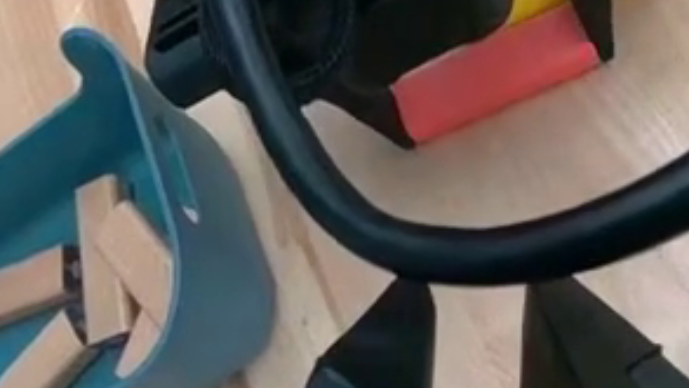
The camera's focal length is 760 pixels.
What's the depth of the point at [250, 332] in this frame in millimetres? Answer in JSON.
=> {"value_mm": 295}
Say the depth of the red block @ [497, 71]. (in millimetres) Answer in JSON.
=> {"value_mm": 280}
Is distance camera to the point at [99, 88] smaller than 100 millimetres? Answer in JSON.
=> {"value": false}
Which would the camera see as farther away: the point at [219, 81] or the point at [10, 384]? Answer in JSON.
=> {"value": "point at [10, 384]"}
Which is closer to where the photo was taken from, the point at [671, 255] or the point at [273, 229]? Answer in JSON.
=> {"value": "point at [671, 255]"}
